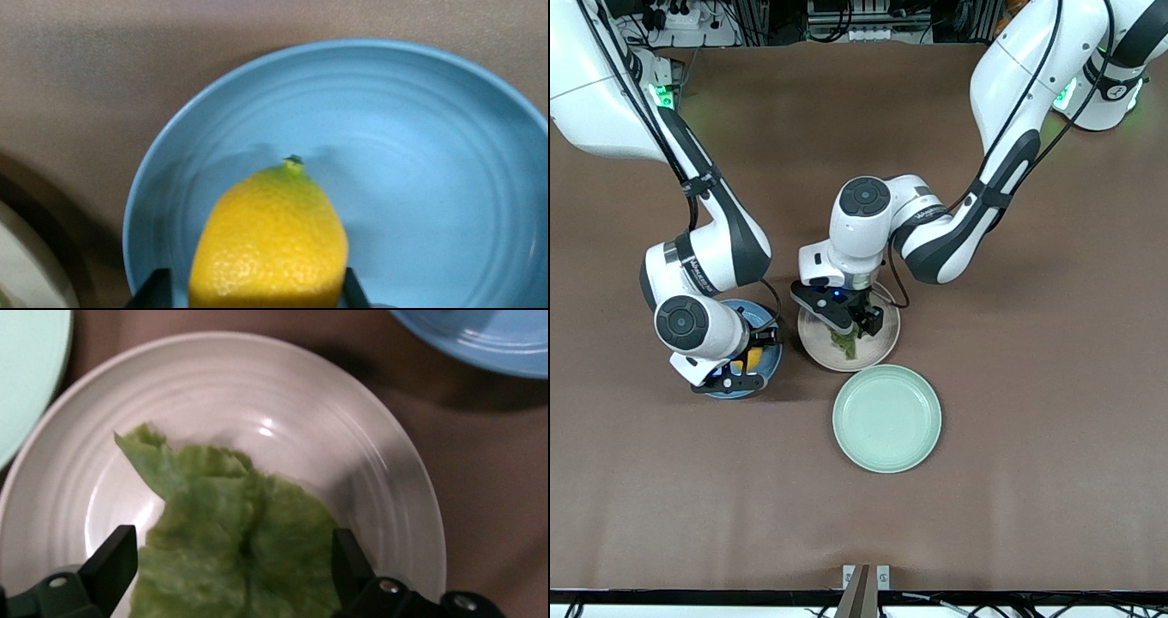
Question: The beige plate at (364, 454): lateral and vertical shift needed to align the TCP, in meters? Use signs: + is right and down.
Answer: +0.061, -0.042

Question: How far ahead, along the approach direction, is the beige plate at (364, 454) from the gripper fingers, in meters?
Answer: 0.006

